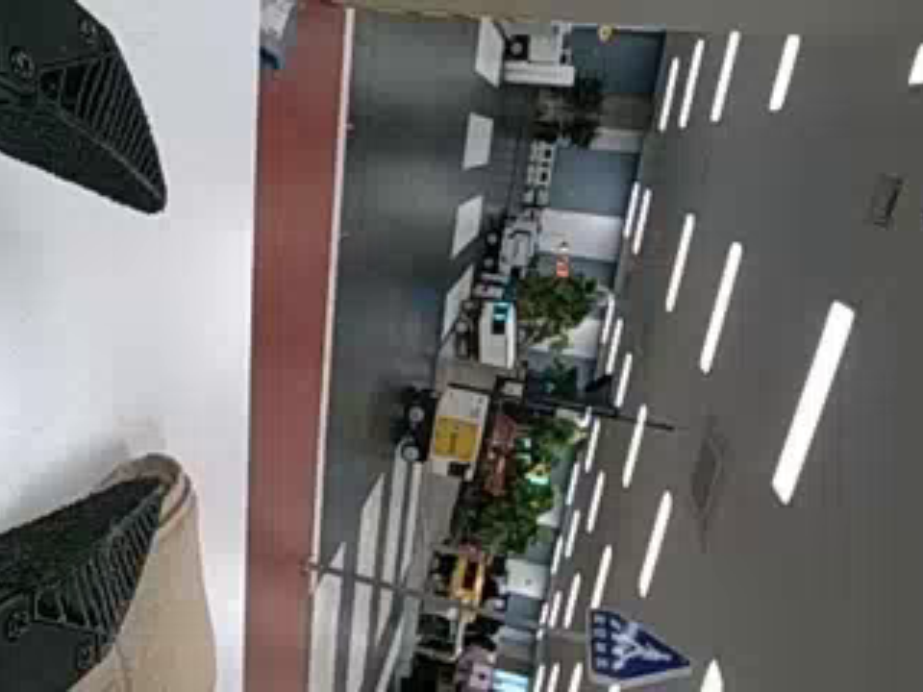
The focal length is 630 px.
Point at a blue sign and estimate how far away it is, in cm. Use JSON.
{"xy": [633, 658], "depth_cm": 297.6}
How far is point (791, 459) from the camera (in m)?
3.815
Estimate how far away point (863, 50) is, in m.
3.917
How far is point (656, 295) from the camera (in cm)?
924.7
